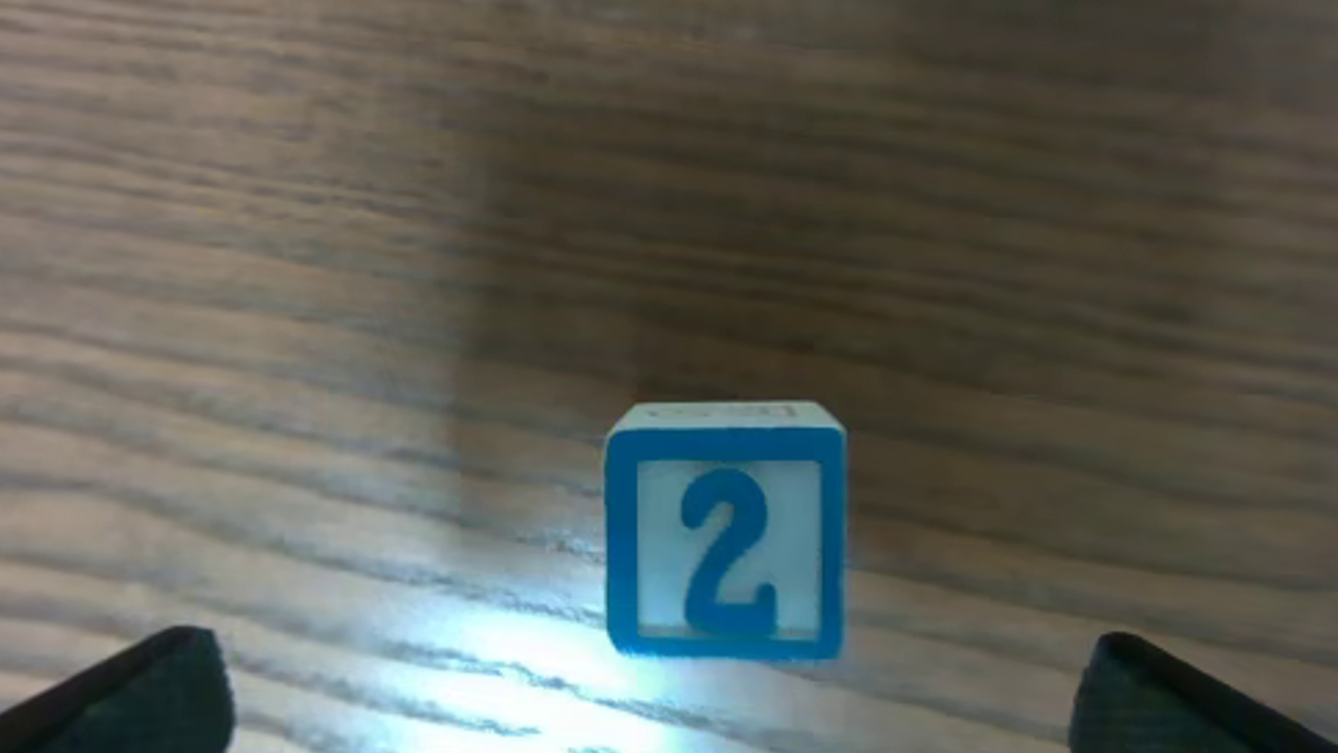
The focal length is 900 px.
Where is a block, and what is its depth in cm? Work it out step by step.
Position in the image: (726, 470)
Opposite edges: (608, 530), (842, 530)
Apparent span = 842 − 608 = 234 px
True span ≈ 2.8 cm
Distance from the camera = focal length × true span / apparent span = 900 × 2.8 / 234 = 10.8 cm
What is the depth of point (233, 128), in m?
0.145
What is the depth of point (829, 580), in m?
0.107
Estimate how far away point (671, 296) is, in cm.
14.0
